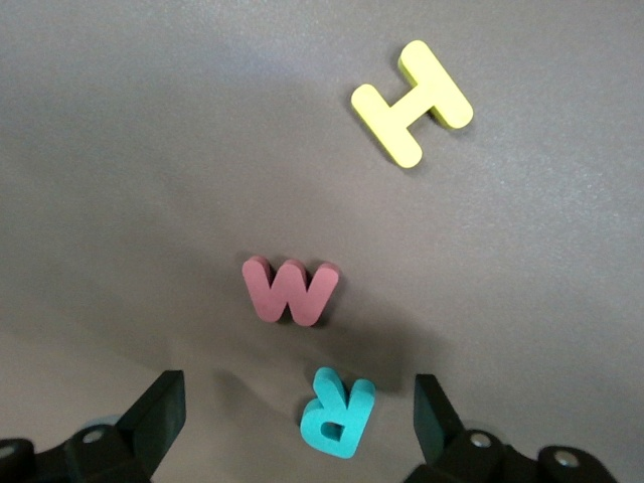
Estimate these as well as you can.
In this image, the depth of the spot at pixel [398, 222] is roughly 14 centimetres.
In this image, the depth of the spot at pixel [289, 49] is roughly 13 centimetres.
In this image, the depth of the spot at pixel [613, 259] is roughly 14 centimetres.
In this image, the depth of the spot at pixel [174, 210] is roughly 15 centimetres.
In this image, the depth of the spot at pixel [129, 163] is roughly 15 centimetres.
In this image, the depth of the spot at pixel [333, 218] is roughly 15 centimetres.
